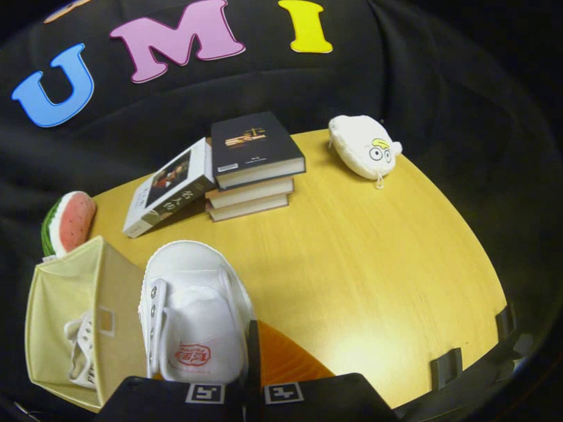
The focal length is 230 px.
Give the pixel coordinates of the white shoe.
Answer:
[196,307]

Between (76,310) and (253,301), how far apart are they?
35.0cm

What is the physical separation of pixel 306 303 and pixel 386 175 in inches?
15.50

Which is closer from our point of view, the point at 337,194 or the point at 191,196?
the point at 191,196

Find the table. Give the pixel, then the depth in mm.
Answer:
(371, 267), 356 mm

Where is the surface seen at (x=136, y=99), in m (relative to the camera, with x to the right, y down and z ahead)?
(-0.410, -0.404, 0.507)

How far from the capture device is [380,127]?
463 millimetres

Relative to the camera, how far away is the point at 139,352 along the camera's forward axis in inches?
7.63

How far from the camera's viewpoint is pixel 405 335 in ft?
0.847

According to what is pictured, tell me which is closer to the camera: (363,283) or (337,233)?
(363,283)

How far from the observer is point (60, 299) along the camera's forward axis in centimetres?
22.9

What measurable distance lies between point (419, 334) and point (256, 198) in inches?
15.96

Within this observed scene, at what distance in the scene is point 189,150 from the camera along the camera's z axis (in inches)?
19.52

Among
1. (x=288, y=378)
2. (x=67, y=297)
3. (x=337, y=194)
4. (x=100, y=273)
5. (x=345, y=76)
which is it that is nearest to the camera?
(x=288, y=378)

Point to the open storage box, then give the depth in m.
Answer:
[85, 307], 0.278 m

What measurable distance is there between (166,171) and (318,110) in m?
0.581

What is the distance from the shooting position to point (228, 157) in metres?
0.419

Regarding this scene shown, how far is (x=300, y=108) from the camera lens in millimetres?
731

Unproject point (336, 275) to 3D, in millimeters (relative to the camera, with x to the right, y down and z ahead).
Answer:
(93, 118, 353)

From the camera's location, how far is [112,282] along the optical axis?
0.713 feet
